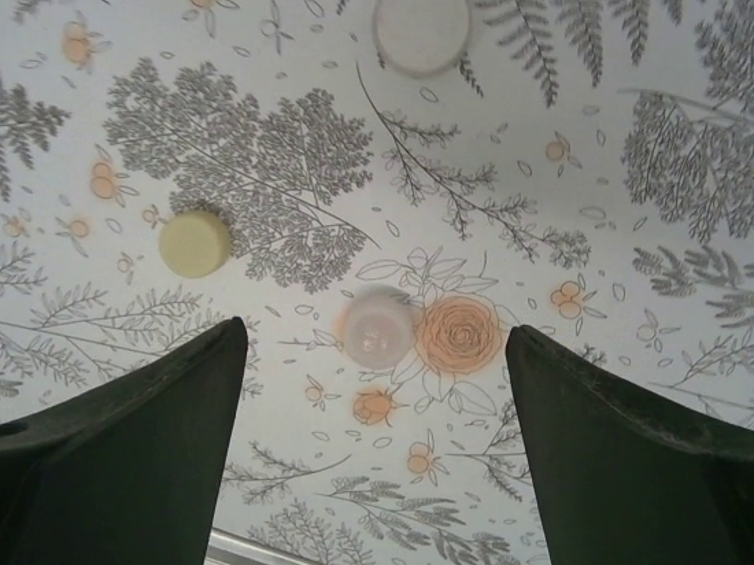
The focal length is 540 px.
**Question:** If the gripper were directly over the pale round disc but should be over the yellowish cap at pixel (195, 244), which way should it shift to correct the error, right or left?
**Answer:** left

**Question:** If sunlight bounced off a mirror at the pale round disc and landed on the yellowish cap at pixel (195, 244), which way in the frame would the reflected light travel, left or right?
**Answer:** left

